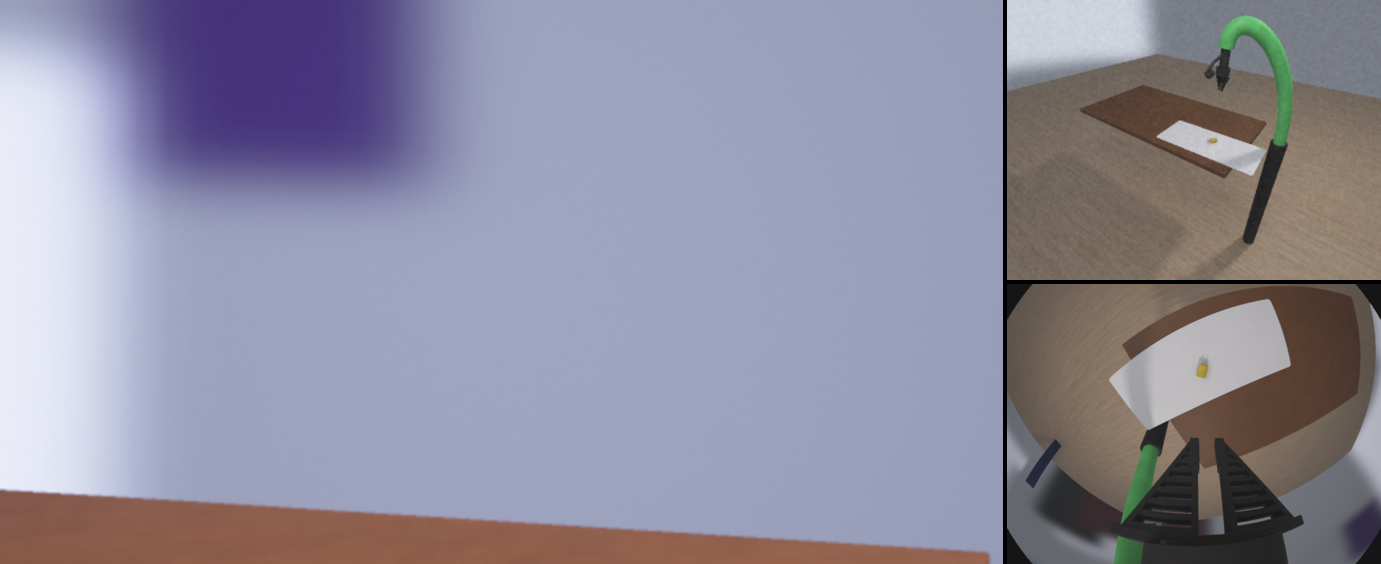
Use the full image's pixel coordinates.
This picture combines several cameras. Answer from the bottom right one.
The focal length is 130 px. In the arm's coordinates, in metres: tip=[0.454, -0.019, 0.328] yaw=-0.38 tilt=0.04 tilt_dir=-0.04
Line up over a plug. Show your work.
Plug: pixel (1202, 370)
Going straight down, the gripper lands at: (1195, 368)
Offset right in the picture ≈ 0.020 m
Offset up in the picture ≈ -0.001 m
Picture right, in the arm's axes = (cos(yaw), sin(yaw)) = (cos(-0.38), sin(-0.38)) = (0.929, -0.371)
Picture up, in the arm's axes = (-sin(yaw), cos(yaw)) = (0.371, 0.929)
Move = offset right × picture right + offset up × picture up = 0.020 × (0.929, -0.371) + (-0.001) × (0.371, 0.929) = (0.018, -0.008) m
Goal = tip + move = (0.454, -0.019) + (0.018, -0.008) = (0.472, -0.027) m
Length of the move = √(0.018² + (-0.008)²) = 0.01970 m
Lined up before moving (within 0.02 m)? 0.01970 < 0.02, so yes
